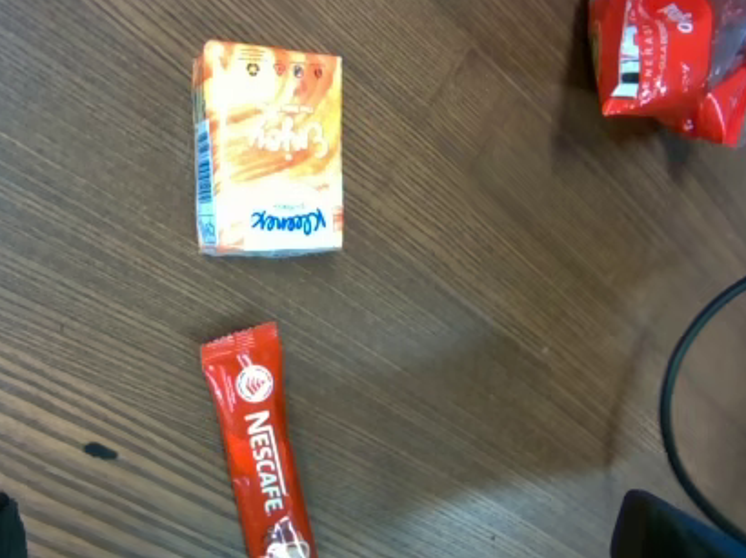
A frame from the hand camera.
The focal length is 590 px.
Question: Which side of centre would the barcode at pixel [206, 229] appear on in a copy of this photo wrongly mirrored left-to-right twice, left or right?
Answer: left

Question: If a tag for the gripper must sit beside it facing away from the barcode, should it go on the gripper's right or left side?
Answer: right

